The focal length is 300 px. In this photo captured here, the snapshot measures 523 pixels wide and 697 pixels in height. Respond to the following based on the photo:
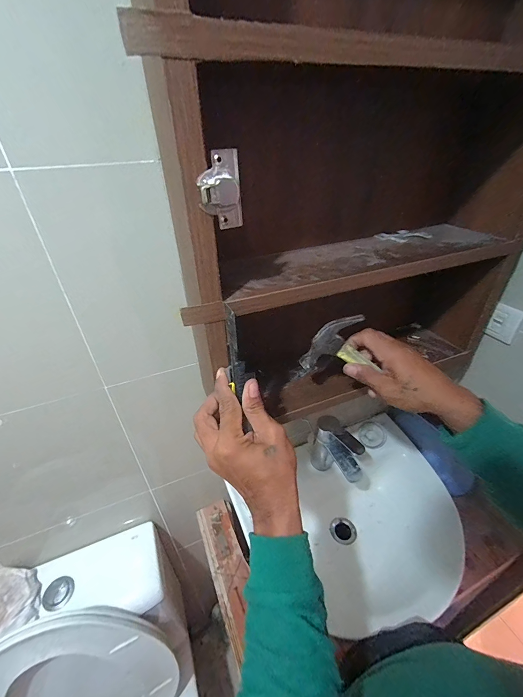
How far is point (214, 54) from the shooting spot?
21.7cm

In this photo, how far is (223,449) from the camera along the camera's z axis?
0.303 meters

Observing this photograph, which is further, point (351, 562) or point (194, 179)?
point (351, 562)

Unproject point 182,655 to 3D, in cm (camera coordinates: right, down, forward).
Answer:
(-18.7, 72.4, 71.8)

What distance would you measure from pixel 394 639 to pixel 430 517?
0.282 m

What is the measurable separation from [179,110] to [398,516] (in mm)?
840

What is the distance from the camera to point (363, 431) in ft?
2.631

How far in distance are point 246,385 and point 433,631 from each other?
0.506 metres

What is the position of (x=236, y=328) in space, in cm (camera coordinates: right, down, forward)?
(-2.7, -2.1, 32.4)

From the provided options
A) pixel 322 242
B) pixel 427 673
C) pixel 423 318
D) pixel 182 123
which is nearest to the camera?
pixel 182 123

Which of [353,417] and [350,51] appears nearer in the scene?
[350,51]

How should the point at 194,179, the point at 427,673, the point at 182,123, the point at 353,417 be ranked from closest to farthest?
the point at 182,123, the point at 194,179, the point at 427,673, the point at 353,417

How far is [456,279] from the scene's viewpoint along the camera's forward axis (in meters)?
0.543

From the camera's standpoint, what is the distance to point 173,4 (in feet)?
0.648

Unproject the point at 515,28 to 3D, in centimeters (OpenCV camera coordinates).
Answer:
(38.2, -48.2, 45.8)

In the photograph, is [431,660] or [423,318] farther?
[423,318]

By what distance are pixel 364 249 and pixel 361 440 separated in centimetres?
52.5

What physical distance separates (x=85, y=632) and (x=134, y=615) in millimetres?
87

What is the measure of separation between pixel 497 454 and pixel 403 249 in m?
0.290

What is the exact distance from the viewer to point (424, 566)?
0.626m

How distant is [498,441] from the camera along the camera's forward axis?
360 millimetres

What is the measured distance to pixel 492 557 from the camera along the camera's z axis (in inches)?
25.43

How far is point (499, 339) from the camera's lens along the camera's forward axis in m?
0.588
